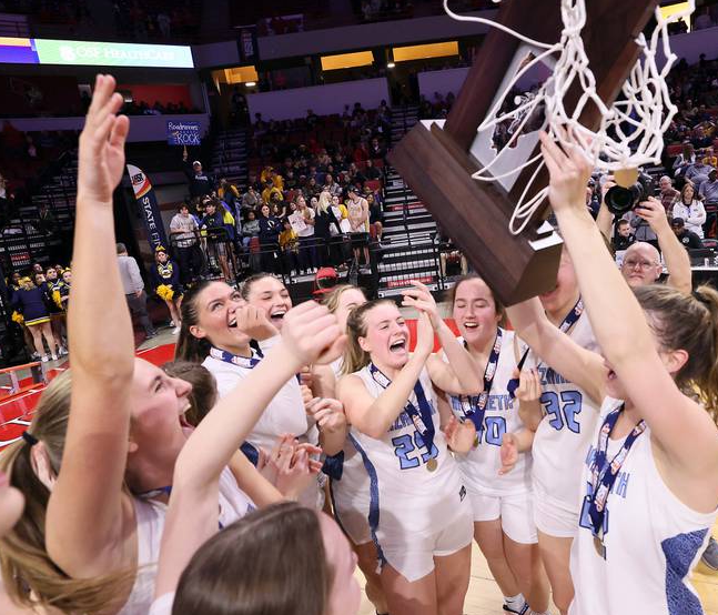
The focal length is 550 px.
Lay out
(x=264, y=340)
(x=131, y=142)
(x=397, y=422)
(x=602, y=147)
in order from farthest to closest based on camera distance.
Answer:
(x=131, y=142) → (x=264, y=340) → (x=397, y=422) → (x=602, y=147)

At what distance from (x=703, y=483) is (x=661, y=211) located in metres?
1.31

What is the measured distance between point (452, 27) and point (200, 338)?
1846cm

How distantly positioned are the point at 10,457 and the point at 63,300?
9494 millimetres

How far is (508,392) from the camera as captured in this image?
2.40 meters

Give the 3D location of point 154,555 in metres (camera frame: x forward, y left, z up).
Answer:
(1.30, 0.47, -0.57)

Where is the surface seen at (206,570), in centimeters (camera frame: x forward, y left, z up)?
(88, 24, -41)

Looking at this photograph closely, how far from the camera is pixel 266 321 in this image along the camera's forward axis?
264 cm

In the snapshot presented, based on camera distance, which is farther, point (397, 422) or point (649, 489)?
point (397, 422)

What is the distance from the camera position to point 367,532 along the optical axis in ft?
7.89

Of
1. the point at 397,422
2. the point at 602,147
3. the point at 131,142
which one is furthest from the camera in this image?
the point at 131,142

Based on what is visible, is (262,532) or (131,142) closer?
(262,532)

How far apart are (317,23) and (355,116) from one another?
362cm

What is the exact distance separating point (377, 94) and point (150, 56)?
7.42 m

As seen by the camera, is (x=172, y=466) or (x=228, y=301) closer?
(x=172, y=466)

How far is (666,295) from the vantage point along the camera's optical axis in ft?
4.79

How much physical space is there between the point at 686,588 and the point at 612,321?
0.82m

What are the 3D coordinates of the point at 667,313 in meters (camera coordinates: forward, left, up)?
(1.41, -0.81, -0.02)

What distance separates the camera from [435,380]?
250cm

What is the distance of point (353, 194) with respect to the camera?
10.8 m

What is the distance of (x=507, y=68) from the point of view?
3.86ft

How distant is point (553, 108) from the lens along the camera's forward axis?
1.07m

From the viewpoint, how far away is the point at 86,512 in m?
1.04
